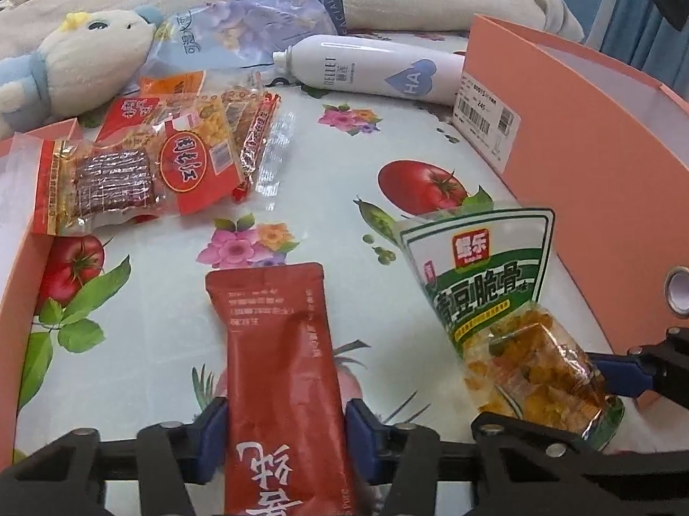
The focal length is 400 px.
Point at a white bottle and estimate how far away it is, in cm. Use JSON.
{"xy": [335, 63], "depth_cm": 31.2}
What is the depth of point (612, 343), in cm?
18.4
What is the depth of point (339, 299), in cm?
20.7
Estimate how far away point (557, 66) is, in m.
0.17
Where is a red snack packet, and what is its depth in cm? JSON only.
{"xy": [288, 459], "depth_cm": 13.3}
